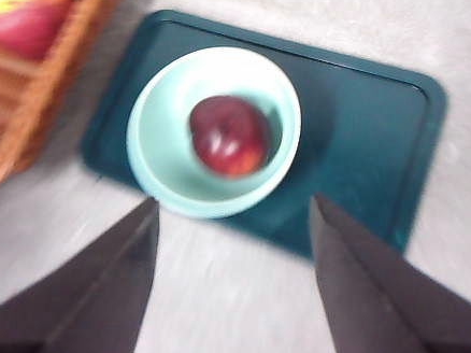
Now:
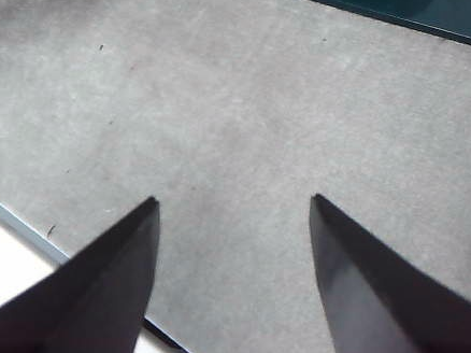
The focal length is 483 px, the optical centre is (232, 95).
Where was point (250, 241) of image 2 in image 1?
out of view
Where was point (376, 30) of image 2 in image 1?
[259, 259]
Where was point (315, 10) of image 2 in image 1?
[197, 233]
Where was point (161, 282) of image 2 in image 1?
out of view
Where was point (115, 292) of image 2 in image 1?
on the gripper
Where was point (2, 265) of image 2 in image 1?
out of view
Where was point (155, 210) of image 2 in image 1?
on the gripper
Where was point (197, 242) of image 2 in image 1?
out of view
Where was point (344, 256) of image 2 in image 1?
on the gripper
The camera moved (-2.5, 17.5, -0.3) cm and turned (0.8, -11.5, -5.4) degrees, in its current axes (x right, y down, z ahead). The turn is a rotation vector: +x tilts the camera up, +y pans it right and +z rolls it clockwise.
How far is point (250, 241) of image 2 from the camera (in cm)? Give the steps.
In image 1: out of view, so can't triangulate
Depth ≈ 31.2 cm
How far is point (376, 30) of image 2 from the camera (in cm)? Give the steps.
In image 1: (259, 259)
Lens distortion: small
Without the rotation = (259, 259) rotated by (-0.8, 11.5, 5.4) degrees = (342, 278)
Disparity in y = 278 - 30 = 248 px
Pixels from centre = 278 - 95 = 183 px
Depth = (focal length · move down - pixels from centre · move ahead) / disparity = (483 · 17.5 - 183 · (-0.3)) / 248 = (8452.5 - (-54.9)) / 248 = 8507.4 / 248 = 34.3 cm
